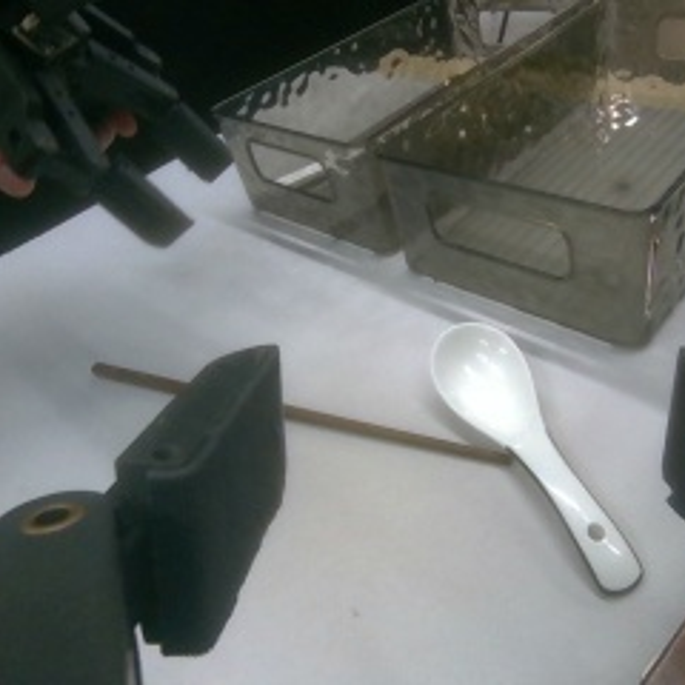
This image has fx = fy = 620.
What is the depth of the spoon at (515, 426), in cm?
26.5
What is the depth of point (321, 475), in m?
0.28
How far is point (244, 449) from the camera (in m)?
0.08
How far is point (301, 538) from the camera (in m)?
0.25
